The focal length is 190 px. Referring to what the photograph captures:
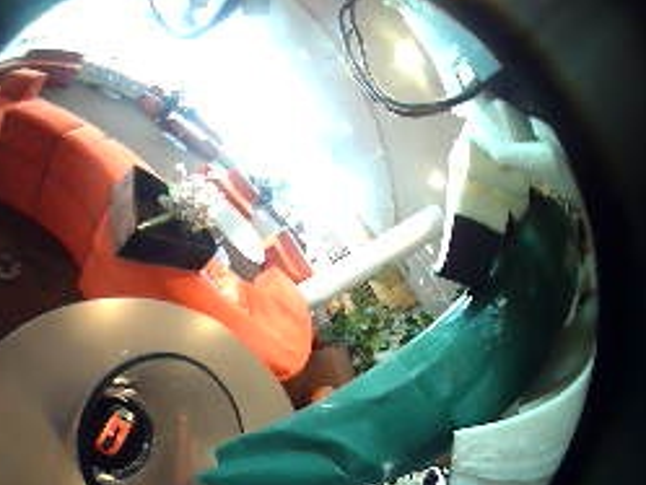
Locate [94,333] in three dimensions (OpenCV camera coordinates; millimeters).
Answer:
(-354, 120, 140)

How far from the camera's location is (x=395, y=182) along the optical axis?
504.2cm

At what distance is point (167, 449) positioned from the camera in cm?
11.8

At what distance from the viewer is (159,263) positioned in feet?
1.656

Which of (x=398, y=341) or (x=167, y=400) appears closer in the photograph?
(x=167, y=400)

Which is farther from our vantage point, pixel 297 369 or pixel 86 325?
pixel 297 369

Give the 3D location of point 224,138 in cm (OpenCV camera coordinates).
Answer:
(-247.2, -312.8, 494.9)

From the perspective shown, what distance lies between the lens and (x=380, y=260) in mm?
3434

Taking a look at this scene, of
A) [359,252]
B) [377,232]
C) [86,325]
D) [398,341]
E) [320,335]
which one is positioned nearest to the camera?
[86,325]

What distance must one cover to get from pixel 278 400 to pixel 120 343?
0.517m

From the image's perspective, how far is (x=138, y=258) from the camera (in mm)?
424

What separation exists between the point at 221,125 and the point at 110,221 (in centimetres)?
571.4

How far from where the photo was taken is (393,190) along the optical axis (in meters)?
5.444

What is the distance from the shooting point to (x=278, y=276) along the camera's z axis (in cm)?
249.2

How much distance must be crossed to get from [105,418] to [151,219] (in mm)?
706

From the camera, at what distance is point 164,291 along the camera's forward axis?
505 millimetres

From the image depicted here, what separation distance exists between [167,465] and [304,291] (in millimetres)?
3173

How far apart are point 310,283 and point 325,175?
3.555 meters

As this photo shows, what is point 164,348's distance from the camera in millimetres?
254

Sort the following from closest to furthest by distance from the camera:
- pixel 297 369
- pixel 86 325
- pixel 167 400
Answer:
pixel 86 325 < pixel 167 400 < pixel 297 369

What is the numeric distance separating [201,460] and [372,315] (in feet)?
7.590

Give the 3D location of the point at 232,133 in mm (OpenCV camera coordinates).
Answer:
(-2208, -3200, 4904)

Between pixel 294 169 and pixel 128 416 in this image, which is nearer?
pixel 128 416
